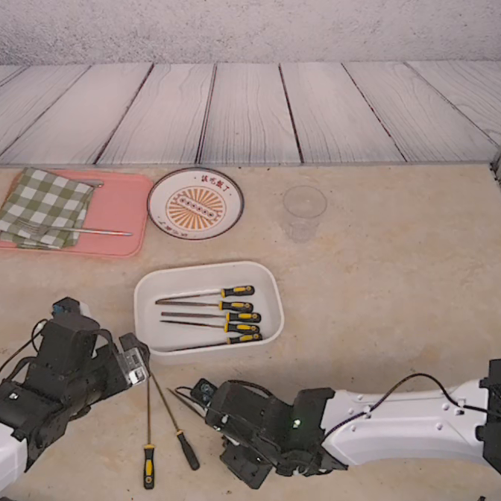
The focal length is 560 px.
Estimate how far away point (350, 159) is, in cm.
127.2
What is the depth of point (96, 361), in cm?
75.8
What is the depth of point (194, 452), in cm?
84.4
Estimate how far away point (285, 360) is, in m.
0.951
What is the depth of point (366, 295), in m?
1.028
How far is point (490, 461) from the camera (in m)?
0.444
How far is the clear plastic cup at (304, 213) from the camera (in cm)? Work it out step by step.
True span ~ 11.0 cm
Endpoints: (304, 185), (304, 241)
Apparent span = 241 - 185 = 56 px
Distance = focal length * true span / apparent span = 560 * 11.0 / 56 = 110.0 cm
